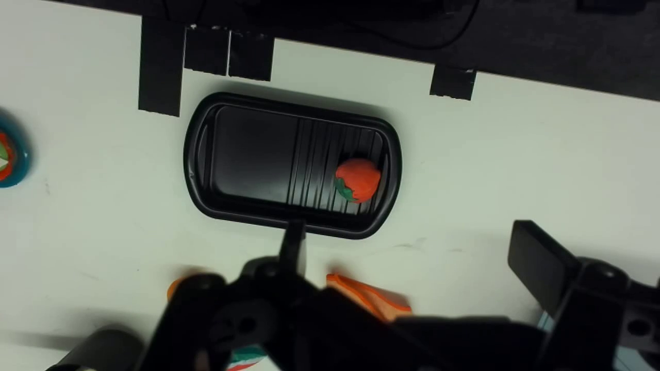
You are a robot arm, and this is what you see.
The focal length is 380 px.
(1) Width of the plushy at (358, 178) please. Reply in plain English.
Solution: Roughly 0.051 m.
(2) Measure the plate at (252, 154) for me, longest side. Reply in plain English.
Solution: 0.258 m or so.
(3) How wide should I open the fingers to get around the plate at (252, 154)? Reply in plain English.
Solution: About 0.153 m across.
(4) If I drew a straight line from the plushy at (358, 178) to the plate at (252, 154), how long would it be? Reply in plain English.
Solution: 0.142 m
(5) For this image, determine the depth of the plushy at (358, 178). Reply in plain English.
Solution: Maybe 0.426 m.
